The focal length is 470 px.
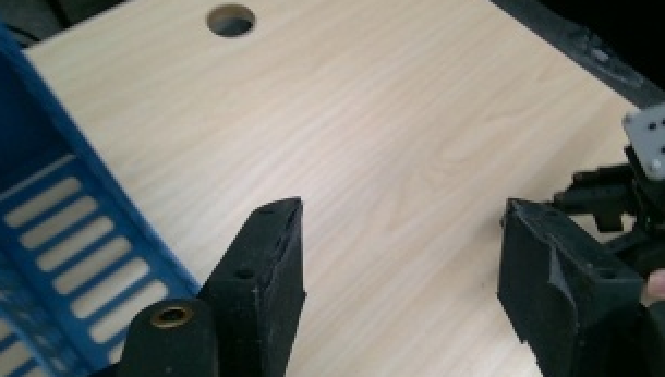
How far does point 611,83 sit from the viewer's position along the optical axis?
135.2 cm

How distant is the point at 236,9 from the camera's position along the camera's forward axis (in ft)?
1.723

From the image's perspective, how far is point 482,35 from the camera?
0.520 meters

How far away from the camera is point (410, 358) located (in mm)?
342

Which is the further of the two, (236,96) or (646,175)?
(236,96)

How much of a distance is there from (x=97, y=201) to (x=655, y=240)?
0.410 m

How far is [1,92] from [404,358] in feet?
1.108

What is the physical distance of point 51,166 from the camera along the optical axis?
409 millimetres

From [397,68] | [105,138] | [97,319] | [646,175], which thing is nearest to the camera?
[646,175]

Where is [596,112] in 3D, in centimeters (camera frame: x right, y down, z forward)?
(27.3, -7.9, 47.5)

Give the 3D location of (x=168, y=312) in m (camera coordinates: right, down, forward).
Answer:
(-0.024, 0.018, 0.071)

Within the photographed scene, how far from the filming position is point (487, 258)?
1.270 feet

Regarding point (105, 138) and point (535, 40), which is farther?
point (535, 40)

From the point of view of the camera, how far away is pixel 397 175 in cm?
42.4

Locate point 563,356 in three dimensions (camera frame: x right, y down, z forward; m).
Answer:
(0.038, 0.028, 0.075)

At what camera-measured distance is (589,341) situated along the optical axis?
70 millimetres

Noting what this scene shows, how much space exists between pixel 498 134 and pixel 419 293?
18.5cm

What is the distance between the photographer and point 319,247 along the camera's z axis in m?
0.384

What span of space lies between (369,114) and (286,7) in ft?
0.539

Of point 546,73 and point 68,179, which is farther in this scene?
point 546,73

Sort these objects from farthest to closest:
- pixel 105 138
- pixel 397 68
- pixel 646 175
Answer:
1. pixel 397 68
2. pixel 105 138
3. pixel 646 175

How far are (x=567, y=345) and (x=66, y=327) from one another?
0.361 metres

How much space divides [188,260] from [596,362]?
1.117ft
